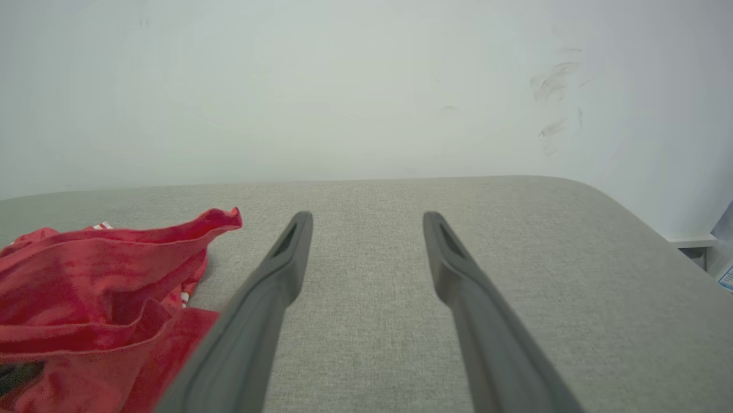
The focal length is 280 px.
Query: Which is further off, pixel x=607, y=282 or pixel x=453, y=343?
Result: pixel x=607, y=282
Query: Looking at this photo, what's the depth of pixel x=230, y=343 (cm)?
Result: about 5.9 centimeters
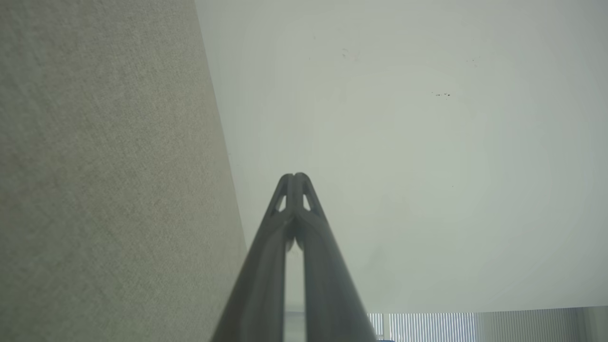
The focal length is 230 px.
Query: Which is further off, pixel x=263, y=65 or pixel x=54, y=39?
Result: pixel x=263, y=65
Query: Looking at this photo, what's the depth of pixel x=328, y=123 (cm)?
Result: about 60.8 centimeters
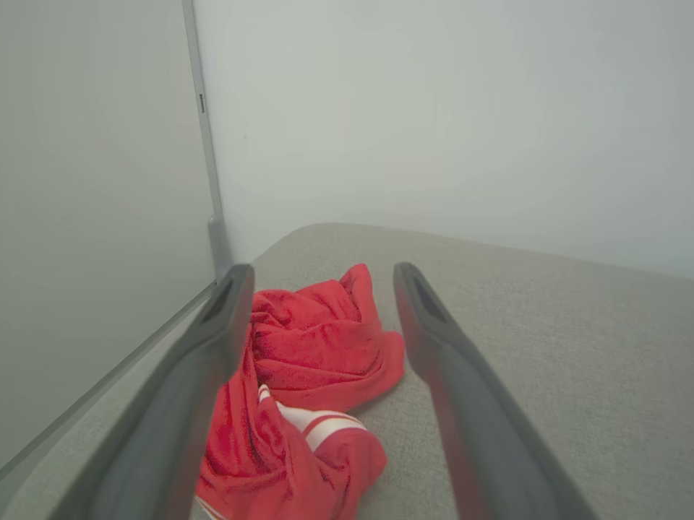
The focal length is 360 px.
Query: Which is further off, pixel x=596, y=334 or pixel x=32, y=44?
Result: pixel x=32, y=44
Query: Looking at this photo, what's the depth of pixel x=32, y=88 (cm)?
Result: about 45.3 centimeters
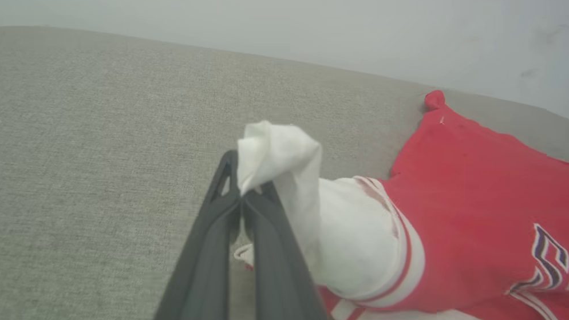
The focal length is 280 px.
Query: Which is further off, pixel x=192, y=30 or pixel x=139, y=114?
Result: pixel x=192, y=30
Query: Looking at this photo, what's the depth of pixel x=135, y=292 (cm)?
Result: about 14.6 centimeters
